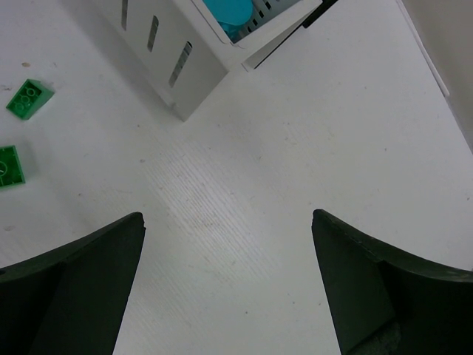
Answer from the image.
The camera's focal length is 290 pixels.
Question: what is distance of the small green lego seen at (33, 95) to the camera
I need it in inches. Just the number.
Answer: 10

